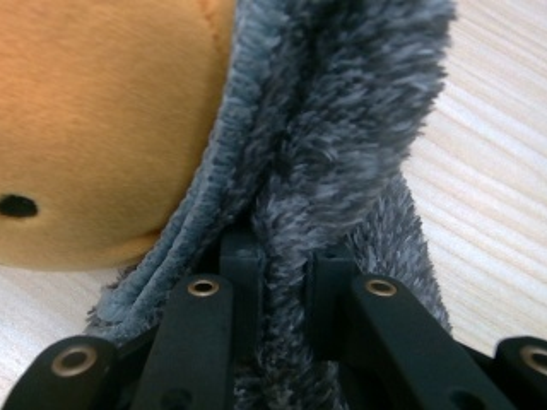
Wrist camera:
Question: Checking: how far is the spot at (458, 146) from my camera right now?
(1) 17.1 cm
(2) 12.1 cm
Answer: 1

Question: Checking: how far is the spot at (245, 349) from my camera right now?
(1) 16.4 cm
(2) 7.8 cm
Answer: 2

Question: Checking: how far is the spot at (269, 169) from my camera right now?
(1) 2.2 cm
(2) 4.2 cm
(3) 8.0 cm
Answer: 3

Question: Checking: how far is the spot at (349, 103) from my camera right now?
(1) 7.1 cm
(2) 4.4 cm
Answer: 1

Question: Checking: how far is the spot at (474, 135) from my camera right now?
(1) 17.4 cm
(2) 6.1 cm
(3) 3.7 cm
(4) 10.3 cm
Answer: 1

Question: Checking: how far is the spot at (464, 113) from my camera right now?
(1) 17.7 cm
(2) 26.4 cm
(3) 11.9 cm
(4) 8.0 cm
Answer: 1

